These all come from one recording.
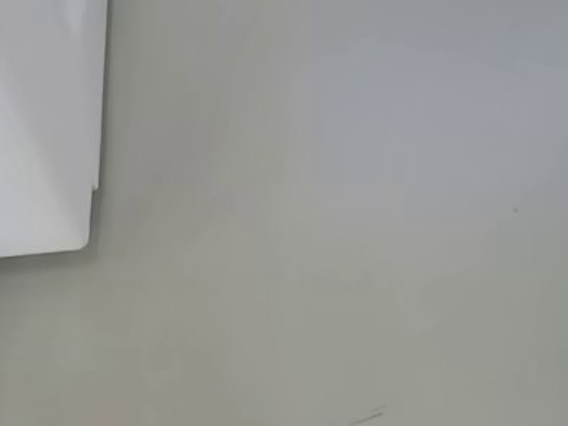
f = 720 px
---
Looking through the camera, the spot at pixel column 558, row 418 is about 308 mm away.
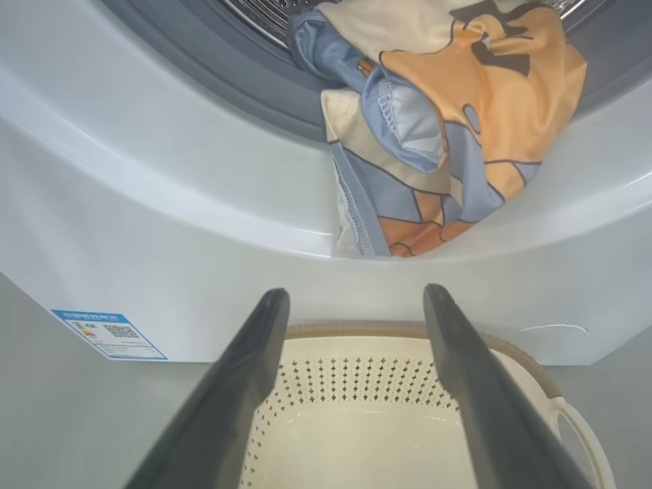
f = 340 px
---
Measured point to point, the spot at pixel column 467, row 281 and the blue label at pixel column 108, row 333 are 330 mm apart.
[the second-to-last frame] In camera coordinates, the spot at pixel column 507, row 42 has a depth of 420 mm.
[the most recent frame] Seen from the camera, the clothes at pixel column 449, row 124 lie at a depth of 131 mm.
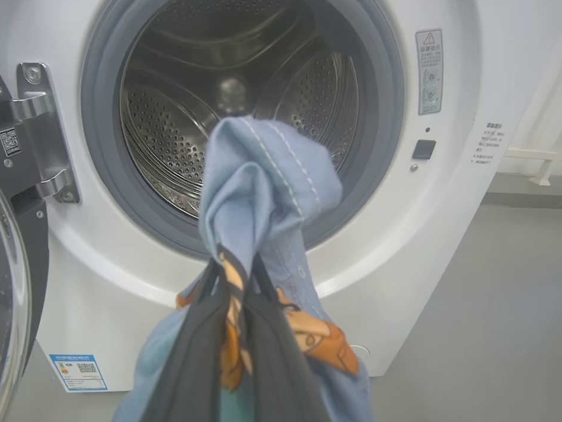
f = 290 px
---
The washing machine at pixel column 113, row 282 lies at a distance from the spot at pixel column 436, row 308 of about 743 mm.
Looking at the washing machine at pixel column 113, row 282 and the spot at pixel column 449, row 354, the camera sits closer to the washing machine at pixel column 113, row 282.
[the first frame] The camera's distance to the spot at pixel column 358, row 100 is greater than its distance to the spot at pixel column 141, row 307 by 65 mm.
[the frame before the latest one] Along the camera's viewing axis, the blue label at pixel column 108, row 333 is 344 mm out.
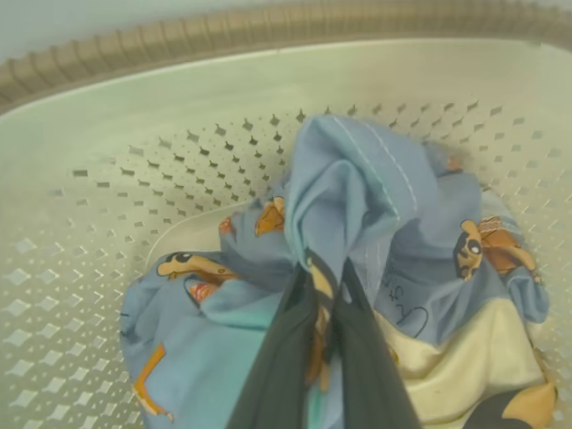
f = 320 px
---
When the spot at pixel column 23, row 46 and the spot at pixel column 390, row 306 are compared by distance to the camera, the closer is the spot at pixel column 23, row 46.
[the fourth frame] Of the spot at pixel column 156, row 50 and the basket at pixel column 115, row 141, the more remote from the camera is the basket at pixel column 115, row 141.
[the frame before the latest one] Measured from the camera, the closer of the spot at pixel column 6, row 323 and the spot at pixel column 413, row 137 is the spot at pixel column 6, row 323.
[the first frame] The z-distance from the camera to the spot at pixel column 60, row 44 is 307 mm.
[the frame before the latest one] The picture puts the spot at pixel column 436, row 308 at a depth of 769 mm.
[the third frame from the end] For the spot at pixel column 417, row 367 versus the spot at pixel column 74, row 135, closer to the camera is the spot at pixel column 74, row 135.
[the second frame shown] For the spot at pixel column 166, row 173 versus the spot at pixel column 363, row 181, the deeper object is the spot at pixel column 166, row 173.
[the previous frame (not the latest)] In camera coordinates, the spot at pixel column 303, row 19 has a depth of 295 mm.
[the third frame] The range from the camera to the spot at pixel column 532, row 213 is 1308 mm.
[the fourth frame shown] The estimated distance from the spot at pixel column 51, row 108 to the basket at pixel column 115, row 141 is 27 mm.
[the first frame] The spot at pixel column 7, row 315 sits 337 mm from the camera.
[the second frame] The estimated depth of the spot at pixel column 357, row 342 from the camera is 307 mm.
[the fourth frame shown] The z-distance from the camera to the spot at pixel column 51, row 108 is 103 mm.
